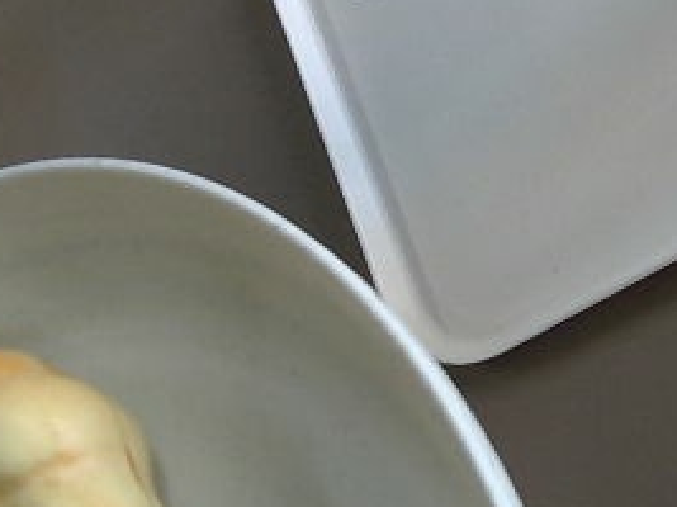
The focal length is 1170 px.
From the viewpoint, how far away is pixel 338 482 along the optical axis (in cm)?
18.4

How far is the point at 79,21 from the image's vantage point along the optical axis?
22.00 inches

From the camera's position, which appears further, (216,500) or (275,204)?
(275,204)

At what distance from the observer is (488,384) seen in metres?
0.412

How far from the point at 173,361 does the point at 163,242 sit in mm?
21

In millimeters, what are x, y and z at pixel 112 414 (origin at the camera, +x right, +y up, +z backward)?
(-38, -27, -207)

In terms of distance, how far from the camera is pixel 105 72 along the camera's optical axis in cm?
54.4

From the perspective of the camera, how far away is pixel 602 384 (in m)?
0.388

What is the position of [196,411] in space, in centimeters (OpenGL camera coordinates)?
(-2.4, -2.7, -20.4)

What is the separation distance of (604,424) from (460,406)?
236mm

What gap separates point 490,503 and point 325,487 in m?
0.039

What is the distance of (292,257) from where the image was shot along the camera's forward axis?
0.594 ft

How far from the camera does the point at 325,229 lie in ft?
1.515

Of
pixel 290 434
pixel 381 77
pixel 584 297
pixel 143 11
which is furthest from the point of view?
pixel 143 11

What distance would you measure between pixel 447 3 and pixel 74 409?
0.282 meters

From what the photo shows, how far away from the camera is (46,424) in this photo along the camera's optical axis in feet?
0.663

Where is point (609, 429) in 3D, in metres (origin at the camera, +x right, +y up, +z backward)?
(0.090, -0.059, -0.384)

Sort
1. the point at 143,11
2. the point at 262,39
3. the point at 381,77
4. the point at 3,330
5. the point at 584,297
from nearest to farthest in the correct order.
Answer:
the point at 3,330 → the point at 584,297 → the point at 381,77 → the point at 262,39 → the point at 143,11

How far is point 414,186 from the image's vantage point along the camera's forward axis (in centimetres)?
44.1

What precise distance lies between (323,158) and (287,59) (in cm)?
4.8

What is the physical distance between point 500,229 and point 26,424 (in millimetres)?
244

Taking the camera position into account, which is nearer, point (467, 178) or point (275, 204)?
point (467, 178)

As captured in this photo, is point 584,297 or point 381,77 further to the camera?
point 381,77
